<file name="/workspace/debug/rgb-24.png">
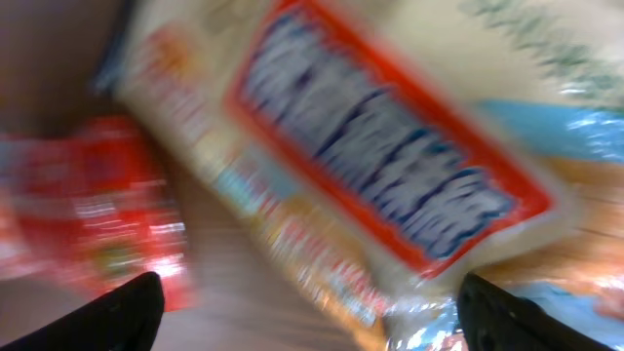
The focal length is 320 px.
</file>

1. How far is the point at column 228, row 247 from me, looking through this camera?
6.9 inches.
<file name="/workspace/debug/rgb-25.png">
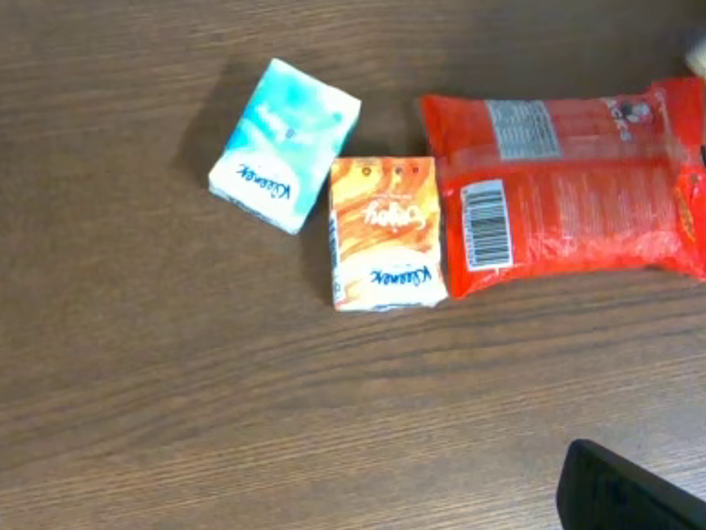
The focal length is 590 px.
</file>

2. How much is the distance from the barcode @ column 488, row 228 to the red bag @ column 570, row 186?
1.9 inches.
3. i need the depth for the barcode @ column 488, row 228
11.9 inches.
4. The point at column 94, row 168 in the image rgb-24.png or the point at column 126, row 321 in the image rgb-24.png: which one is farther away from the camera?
The point at column 94, row 168 in the image rgb-24.png.
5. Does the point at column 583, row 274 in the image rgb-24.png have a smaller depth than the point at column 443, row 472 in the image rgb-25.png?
Yes.
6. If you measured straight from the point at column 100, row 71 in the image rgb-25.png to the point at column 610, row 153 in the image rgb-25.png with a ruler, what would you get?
10.8 inches.
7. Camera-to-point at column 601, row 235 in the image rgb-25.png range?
12.4 inches.
